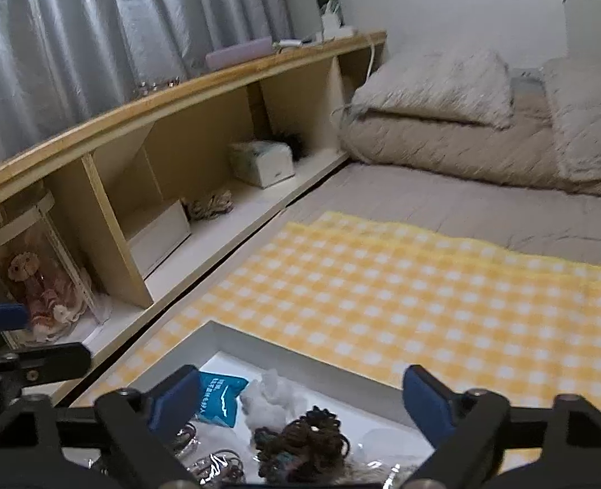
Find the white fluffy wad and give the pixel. x=267, y=392
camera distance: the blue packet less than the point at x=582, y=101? Yes
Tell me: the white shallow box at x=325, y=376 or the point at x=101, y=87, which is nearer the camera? white shallow box at x=325, y=376
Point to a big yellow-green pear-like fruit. Not in this picture
